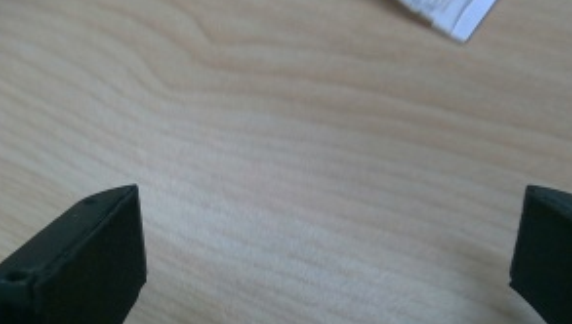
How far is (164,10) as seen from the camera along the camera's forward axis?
0.17 m

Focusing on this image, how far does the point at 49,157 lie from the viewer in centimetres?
14.4

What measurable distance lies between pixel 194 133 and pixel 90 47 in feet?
0.21

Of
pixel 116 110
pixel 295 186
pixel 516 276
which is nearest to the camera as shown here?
pixel 516 276

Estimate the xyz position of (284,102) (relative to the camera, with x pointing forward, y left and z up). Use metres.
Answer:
(0.144, 0.001, 0.020)

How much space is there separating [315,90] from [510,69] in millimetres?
65

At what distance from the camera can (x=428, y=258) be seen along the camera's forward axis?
113mm

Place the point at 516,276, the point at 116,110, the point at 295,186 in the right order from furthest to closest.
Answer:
the point at 116,110
the point at 295,186
the point at 516,276

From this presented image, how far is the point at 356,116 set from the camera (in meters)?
0.14

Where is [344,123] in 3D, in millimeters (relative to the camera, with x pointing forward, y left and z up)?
(137, -19, 12)

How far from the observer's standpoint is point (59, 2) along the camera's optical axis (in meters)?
0.18

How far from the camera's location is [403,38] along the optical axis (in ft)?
0.50

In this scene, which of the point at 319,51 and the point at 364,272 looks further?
the point at 319,51

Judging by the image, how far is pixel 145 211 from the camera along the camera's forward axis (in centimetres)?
13.0

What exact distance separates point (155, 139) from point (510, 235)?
11.2 centimetres

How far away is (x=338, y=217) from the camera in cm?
12.2

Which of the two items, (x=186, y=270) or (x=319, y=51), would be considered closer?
(x=186, y=270)

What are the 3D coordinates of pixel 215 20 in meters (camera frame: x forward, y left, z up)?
(0.167, 0.027, 0.055)

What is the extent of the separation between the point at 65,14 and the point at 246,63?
85 millimetres

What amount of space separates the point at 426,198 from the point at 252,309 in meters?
0.06

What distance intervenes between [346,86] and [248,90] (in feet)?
0.11

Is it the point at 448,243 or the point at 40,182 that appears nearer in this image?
the point at 448,243

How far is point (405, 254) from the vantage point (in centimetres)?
11.4
